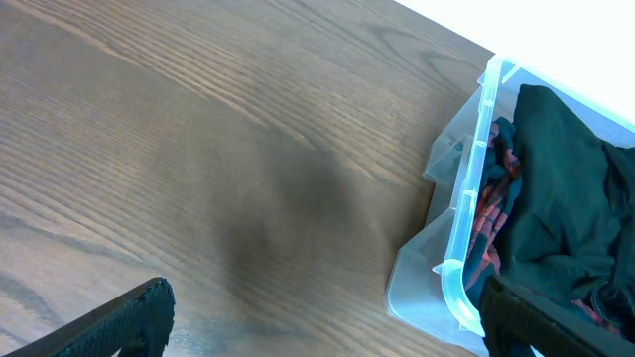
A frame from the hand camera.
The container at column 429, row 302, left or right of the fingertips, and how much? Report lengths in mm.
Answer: Right: 86 millimetres.
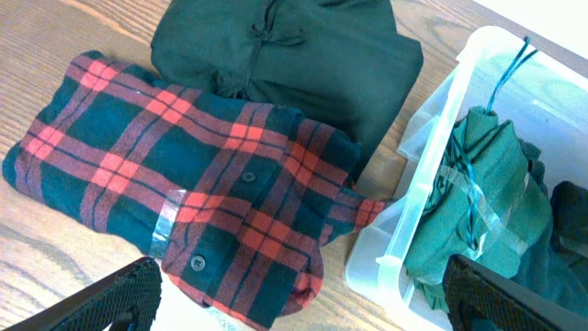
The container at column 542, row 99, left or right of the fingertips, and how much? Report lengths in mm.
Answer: Right: 253 millimetres.
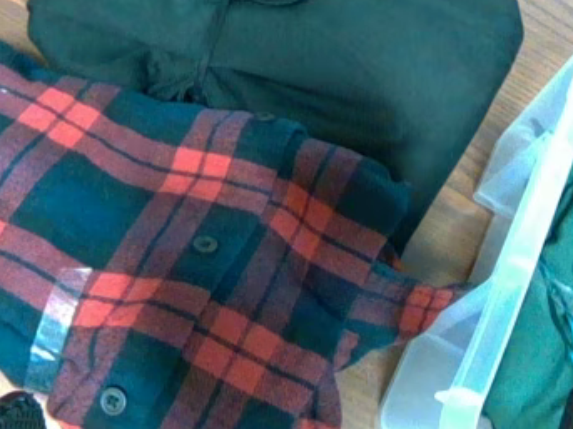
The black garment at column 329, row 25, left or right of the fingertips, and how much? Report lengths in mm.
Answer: Right: 24 millimetres.
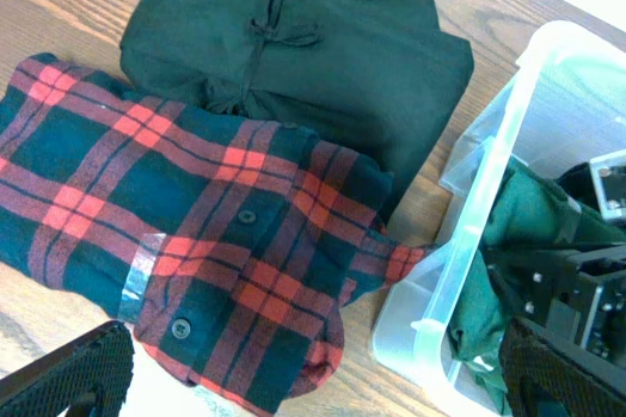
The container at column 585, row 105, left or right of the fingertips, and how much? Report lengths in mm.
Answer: Right: 226 millimetres.
